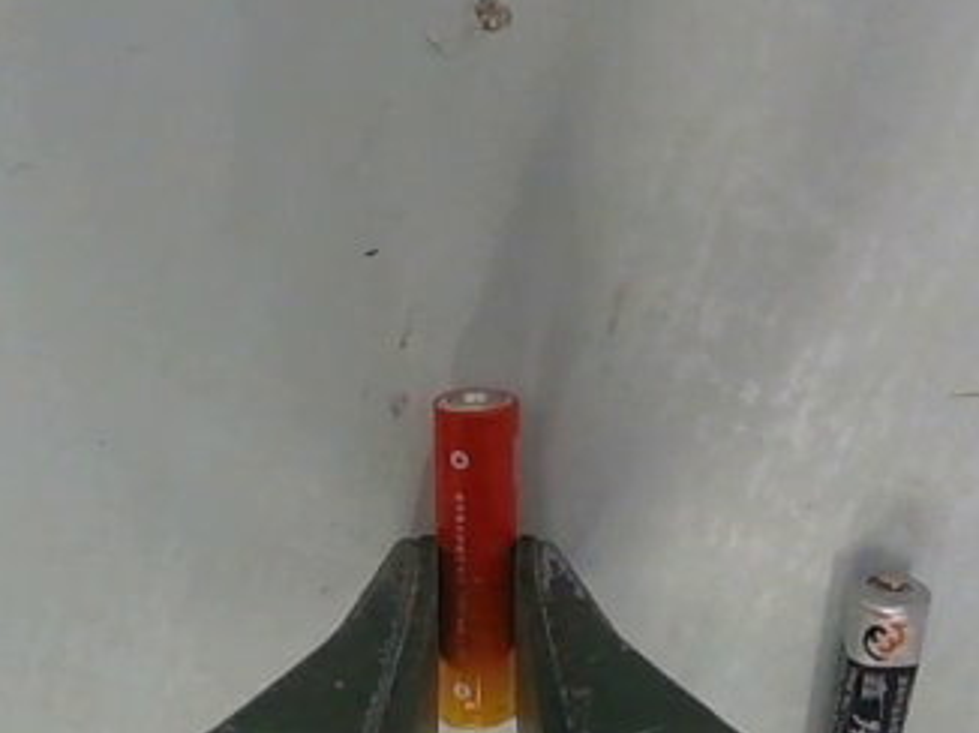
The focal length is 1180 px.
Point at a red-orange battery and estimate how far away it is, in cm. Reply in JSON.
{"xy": [478, 425], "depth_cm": 13.8}
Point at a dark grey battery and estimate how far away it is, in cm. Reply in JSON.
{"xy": [884, 620], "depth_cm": 14.3}
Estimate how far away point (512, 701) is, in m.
0.151
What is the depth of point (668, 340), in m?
0.142
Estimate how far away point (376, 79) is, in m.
0.133
